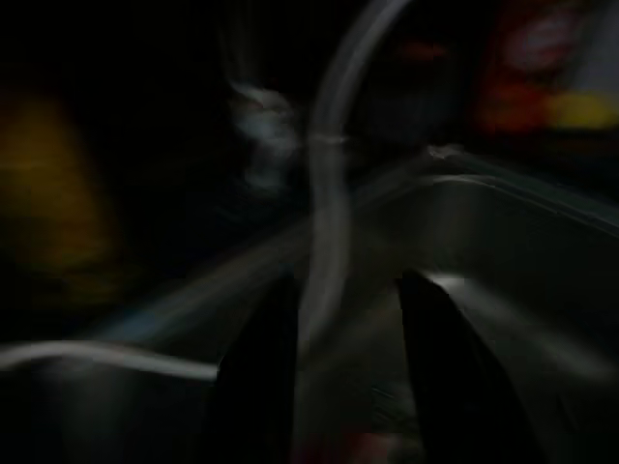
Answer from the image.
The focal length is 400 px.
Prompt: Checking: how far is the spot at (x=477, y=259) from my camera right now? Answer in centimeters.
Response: 53.7 cm

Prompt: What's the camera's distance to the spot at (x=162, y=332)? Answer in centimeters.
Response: 33.3 cm

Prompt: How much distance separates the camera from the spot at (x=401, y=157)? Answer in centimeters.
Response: 50.2 cm

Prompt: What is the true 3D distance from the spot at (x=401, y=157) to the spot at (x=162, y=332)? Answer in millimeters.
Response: 343 mm

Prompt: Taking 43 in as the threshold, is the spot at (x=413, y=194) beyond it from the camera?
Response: No

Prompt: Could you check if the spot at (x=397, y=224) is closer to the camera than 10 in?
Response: No

